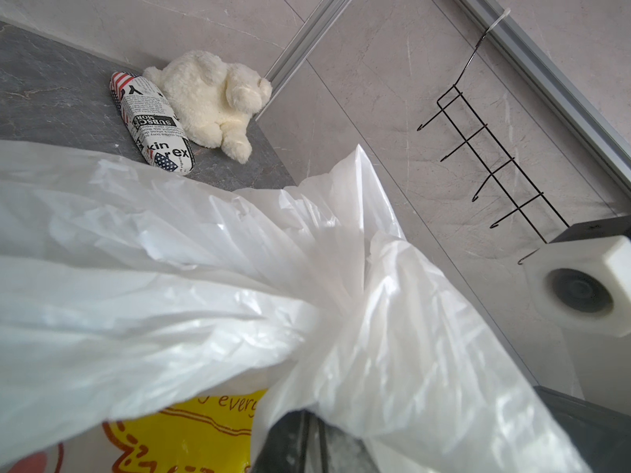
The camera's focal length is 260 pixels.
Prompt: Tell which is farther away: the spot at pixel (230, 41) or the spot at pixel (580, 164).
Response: The spot at pixel (230, 41).

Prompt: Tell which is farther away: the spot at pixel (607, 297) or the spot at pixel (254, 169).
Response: The spot at pixel (254, 169).

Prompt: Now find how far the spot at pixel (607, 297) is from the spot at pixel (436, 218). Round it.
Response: About 49 centimeters.

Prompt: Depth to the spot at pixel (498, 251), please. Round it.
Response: About 53 centimeters.

